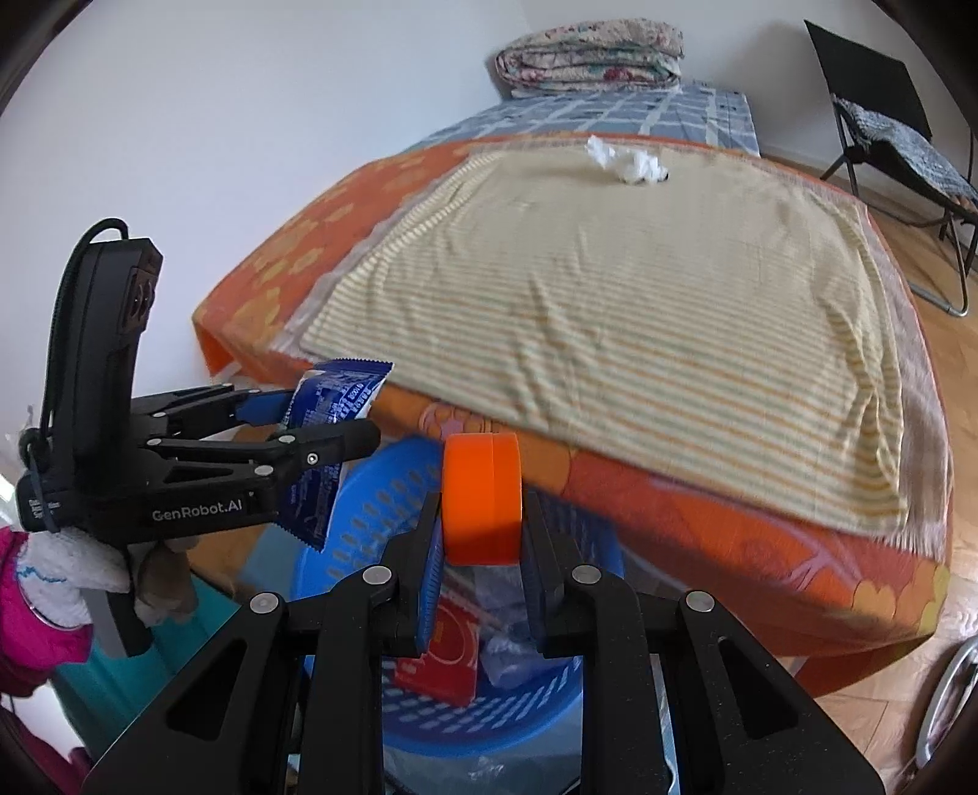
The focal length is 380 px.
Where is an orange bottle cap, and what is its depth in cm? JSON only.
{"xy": [482, 496], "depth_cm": 10.5}
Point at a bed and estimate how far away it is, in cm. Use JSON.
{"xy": [611, 265], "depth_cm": 27.7}
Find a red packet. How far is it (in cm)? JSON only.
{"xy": [441, 660], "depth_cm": 28.7}
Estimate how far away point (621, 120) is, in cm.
65.7
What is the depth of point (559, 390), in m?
0.23
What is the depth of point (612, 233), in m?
0.30
